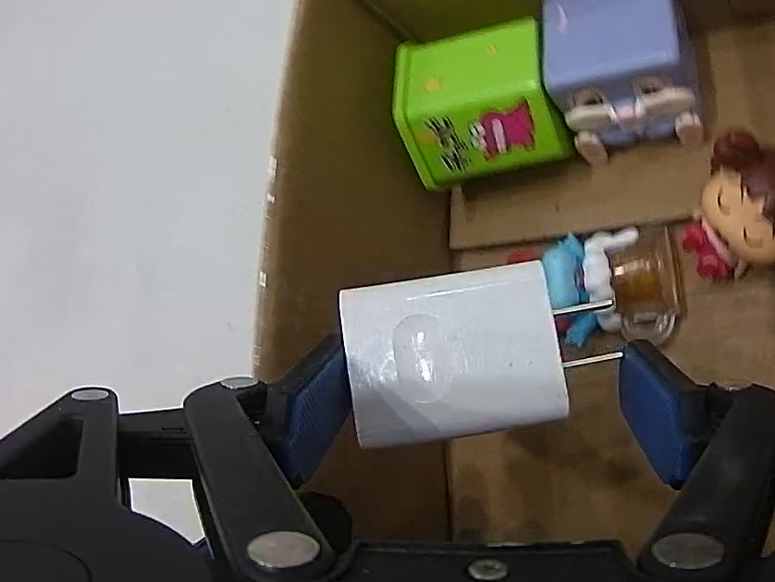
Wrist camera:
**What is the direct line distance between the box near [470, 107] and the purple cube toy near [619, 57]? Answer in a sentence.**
The distance from the box near [470, 107] to the purple cube toy near [619, 57] is 0.049 m.

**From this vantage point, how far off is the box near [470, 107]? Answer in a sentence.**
The photo places the box near [470, 107] at a depth of 0.219 m.

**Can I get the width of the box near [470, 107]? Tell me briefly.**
Measured across, the box near [470, 107] comes to 0.050 m.

